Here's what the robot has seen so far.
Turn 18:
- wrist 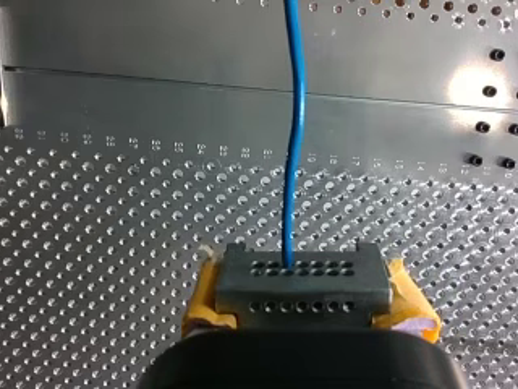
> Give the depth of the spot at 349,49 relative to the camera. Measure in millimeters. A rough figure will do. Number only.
410
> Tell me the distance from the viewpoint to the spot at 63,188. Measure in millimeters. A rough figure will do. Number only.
462
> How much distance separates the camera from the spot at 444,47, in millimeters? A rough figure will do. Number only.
405
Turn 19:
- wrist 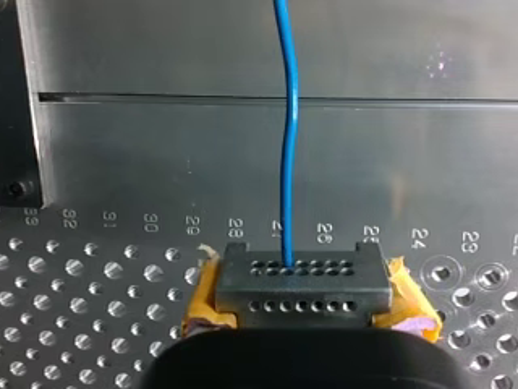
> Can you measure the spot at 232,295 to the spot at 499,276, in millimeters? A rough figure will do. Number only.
138
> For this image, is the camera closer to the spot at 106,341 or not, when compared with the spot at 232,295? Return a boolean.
false
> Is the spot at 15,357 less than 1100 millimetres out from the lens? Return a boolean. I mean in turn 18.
true
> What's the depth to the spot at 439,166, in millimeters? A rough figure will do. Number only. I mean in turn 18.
433
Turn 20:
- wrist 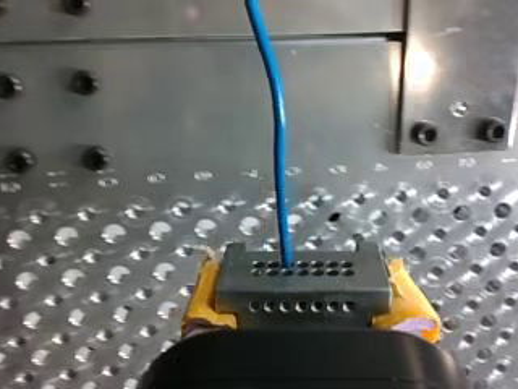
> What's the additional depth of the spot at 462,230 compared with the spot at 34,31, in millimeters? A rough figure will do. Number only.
31
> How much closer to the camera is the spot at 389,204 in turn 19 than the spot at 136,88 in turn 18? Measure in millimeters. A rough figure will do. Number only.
232
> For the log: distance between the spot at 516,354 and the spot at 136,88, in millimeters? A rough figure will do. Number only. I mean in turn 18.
452
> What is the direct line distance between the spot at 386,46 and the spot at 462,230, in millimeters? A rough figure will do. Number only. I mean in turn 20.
94
